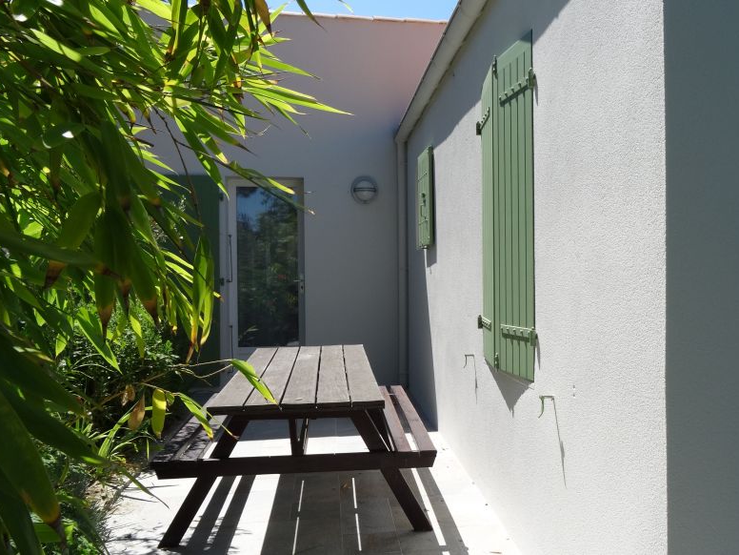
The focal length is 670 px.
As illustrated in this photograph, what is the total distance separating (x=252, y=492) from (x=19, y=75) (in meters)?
3.12

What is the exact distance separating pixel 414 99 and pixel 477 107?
5.99ft

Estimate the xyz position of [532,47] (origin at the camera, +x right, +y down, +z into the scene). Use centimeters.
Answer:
(66, -93, 271)

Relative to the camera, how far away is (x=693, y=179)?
1.67 m

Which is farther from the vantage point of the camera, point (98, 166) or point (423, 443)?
point (423, 443)

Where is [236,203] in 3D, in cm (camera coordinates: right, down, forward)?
(-142, -79, 711)

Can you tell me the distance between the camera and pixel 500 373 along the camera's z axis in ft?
10.8

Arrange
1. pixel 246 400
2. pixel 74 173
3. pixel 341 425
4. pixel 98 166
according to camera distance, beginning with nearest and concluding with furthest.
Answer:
pixel 98 166, pixel 74 173, pixel 246 400, pixel 341 425

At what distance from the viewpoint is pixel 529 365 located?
277cm

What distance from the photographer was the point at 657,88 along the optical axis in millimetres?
1702

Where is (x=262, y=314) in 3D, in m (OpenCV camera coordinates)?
(-1.14, 0.39, 7.08)

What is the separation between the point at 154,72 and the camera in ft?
3.94

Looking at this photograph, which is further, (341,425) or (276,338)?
(276,338)

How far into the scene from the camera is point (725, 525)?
163 centimetres

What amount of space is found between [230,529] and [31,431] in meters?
2.80

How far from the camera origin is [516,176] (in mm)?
2885

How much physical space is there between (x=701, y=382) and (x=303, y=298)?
220 inches

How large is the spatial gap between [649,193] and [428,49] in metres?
5.79

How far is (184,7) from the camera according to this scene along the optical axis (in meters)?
1.14

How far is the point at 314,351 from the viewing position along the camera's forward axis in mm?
4676

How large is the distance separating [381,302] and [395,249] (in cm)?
58

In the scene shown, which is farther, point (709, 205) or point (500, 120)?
point (500, 120)

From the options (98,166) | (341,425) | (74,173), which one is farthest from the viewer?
(341,425)
